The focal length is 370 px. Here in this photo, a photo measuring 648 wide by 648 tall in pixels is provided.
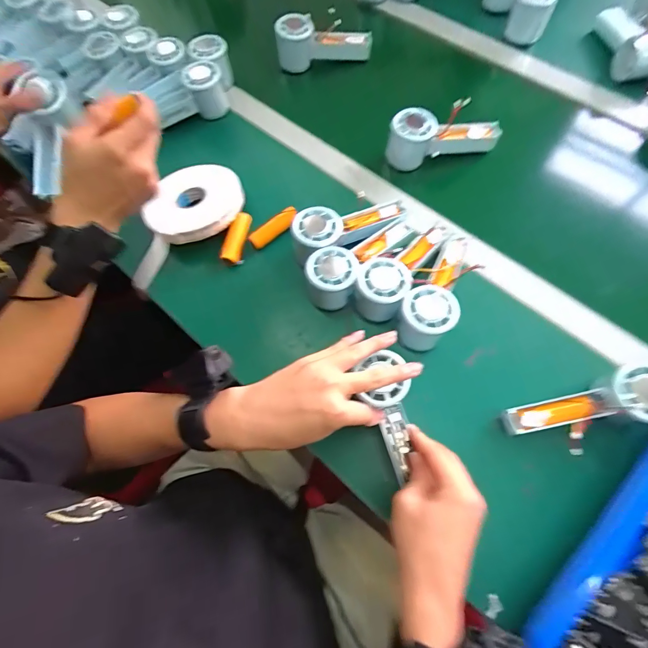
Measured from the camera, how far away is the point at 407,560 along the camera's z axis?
11.90 inches

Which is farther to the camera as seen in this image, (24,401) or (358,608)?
(358,608)

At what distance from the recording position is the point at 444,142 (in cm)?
51.0

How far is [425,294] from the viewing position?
0.40 meters

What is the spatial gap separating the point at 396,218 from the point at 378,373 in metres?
0.23

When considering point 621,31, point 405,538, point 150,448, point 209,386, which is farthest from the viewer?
point 621,31

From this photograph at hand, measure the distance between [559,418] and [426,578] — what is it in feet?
0.68

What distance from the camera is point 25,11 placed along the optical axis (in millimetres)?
649

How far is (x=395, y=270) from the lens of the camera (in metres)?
0.41

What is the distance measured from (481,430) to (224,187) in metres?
0.45

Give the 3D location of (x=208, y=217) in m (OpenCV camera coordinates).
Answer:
(-0.148, -0.136, 0.470)

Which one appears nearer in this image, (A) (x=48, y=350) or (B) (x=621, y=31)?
(A) (x=48, y=350)

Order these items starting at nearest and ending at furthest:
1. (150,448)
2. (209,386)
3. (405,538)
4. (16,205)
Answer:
(405,538) → (209,386) → (150,448) → (16,205)

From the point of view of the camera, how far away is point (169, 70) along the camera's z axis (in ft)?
1.86

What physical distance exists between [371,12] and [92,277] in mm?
748

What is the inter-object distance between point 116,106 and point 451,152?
420mm

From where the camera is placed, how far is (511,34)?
60.6 cm

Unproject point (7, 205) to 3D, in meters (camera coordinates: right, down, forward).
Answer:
(-0.953, -0.357, 1.107)

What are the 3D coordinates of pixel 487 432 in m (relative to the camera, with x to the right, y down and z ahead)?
(0.183, 0.122, 0.411)

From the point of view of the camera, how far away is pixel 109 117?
33.1 cm

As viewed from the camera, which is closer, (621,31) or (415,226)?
(415,226)

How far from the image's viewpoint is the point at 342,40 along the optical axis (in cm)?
61.0

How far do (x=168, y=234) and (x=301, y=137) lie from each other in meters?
0.26
